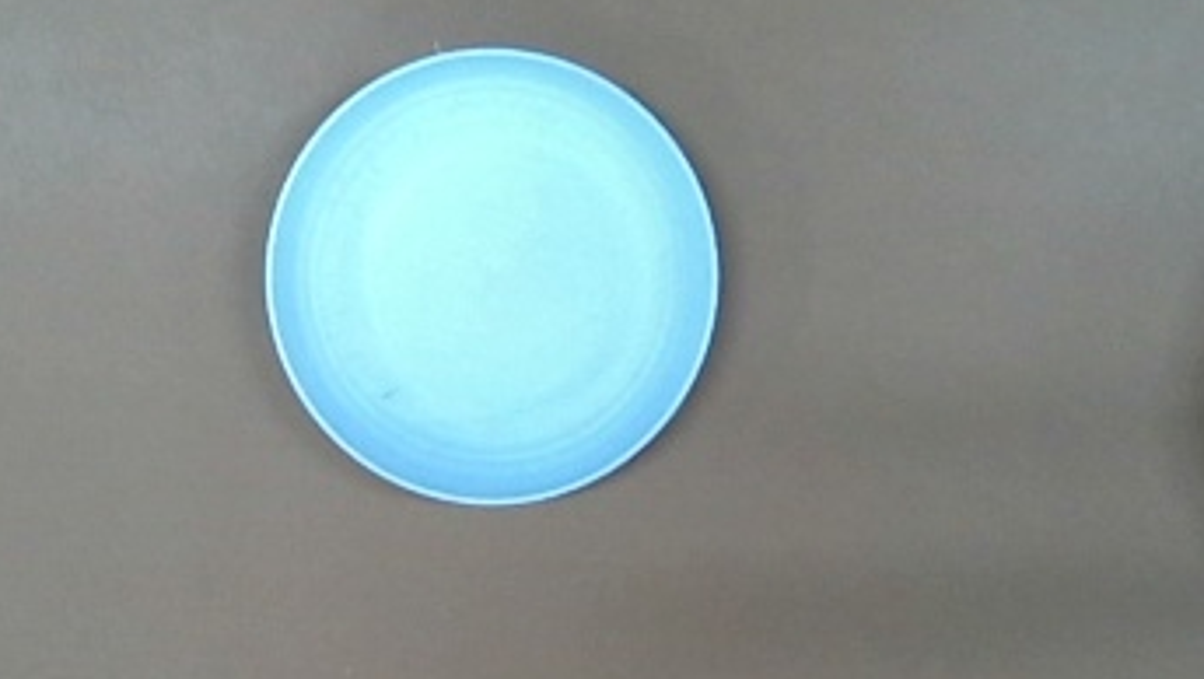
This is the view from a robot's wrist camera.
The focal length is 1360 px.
Operator: I'm wondering whether the blue plate at pixel (491, 236) is less wide than 100 millimeters. True or false?
Robot: false
